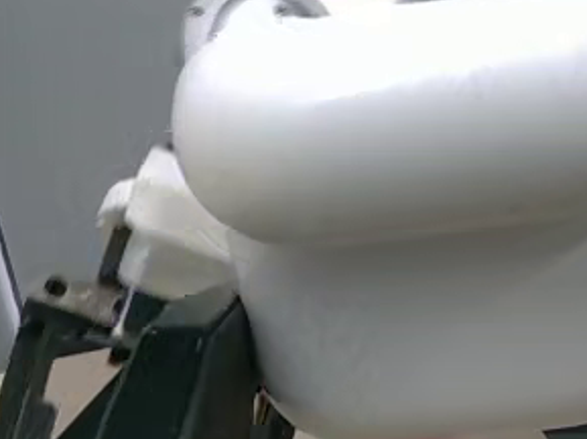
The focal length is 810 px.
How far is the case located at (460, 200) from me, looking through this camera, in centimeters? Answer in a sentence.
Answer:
Looking through the camera, the case located at (460, 200) is about 7.2 cm away.
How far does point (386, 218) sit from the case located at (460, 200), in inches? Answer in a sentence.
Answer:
The case located at (460, 200) and point (386, 218) sit about 0.3 in from each other.
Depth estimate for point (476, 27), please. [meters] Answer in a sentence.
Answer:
Point (476, 27) is at a depth of 0.071 m.
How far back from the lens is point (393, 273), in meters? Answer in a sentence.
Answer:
From where the picture was taken, point (393, 273) is about 0.083 m away.
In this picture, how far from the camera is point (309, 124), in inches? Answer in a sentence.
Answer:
Point (309, 124) sits 2.8 in from the camera.
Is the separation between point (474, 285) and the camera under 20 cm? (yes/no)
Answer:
yes
